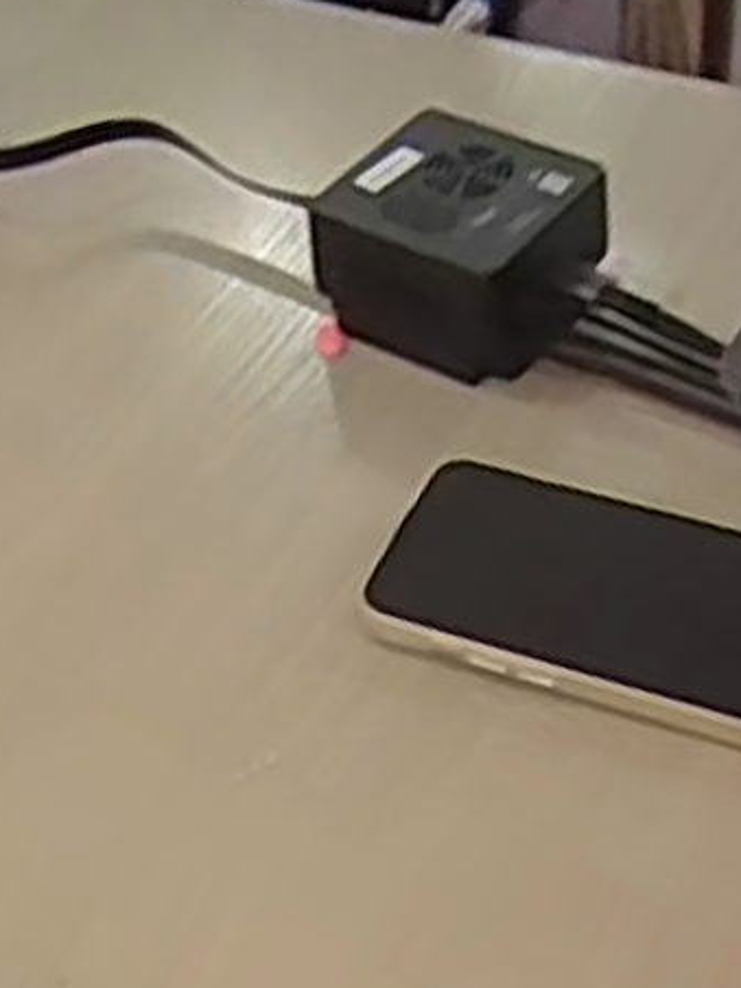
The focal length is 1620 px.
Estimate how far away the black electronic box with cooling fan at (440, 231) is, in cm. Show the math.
Edge pixels: (310, 246), (608, 246)
Real span ≈ 10.1 cm
Span in the image = 608 - 310 = 298 px
Distance = focal length × real span / span in the image = 1620 × 10.1 / 298 = 54.9 cm
